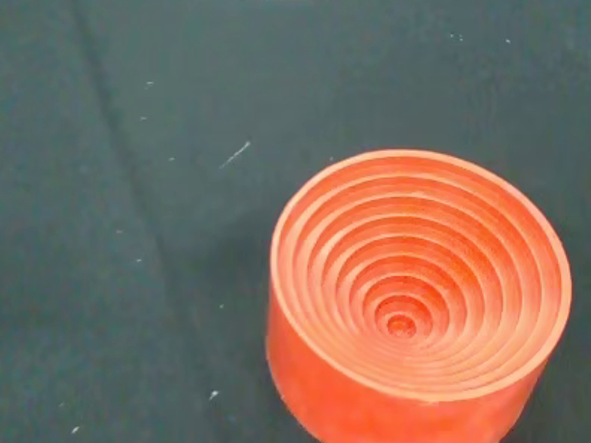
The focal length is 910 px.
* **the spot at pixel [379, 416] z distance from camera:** 11 inches.
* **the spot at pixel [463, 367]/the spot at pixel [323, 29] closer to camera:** The spot at pixel [463, 367].
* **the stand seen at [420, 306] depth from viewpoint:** 13 inches.
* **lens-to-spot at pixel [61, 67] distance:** 16 inches.
